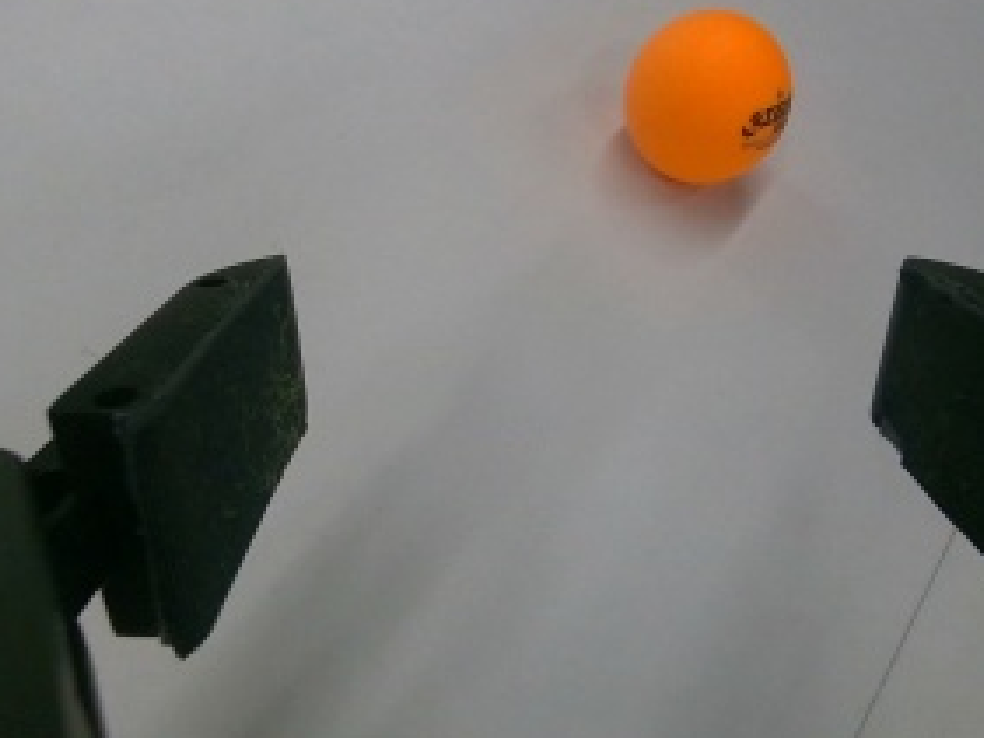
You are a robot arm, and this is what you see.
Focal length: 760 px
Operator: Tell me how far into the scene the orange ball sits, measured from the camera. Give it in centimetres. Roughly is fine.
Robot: Approx. 17 cm
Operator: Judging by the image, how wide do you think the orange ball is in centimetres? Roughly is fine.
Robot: Approx. 4 cm
